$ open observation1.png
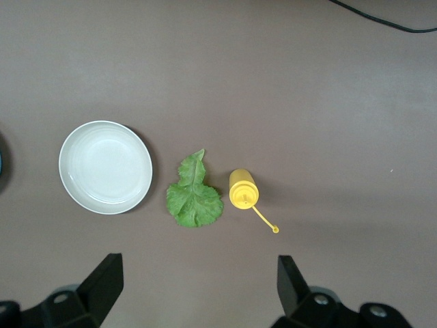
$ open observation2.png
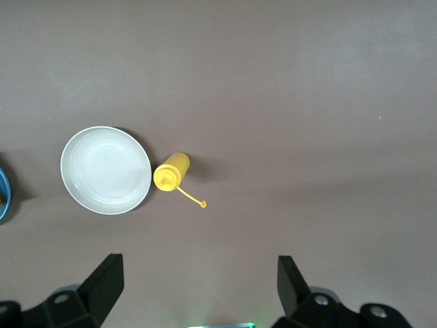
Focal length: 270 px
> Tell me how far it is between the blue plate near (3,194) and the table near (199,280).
0.497m
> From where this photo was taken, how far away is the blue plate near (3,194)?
0.596m
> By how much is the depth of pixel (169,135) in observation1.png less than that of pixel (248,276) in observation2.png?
0.093m
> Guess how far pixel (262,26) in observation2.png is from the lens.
0.524m
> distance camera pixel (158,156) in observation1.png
0.566m
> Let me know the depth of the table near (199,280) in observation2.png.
0.655m
